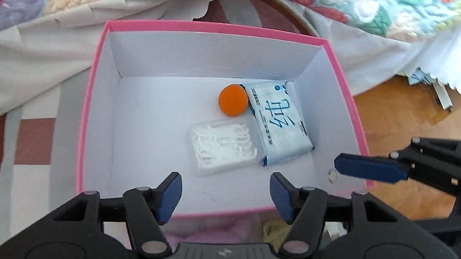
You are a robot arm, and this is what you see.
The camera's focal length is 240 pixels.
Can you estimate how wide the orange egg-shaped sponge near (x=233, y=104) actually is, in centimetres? roughly 4.1 centimetres
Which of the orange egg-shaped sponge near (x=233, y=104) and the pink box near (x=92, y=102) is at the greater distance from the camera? the orange egg-shaped sponge
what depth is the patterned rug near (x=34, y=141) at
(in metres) roughly 0.256 metres
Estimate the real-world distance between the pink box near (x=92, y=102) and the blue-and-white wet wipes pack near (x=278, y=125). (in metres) roughly 0.231 metres
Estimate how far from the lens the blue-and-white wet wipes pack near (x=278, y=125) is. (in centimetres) roughly 32.1 centimetres
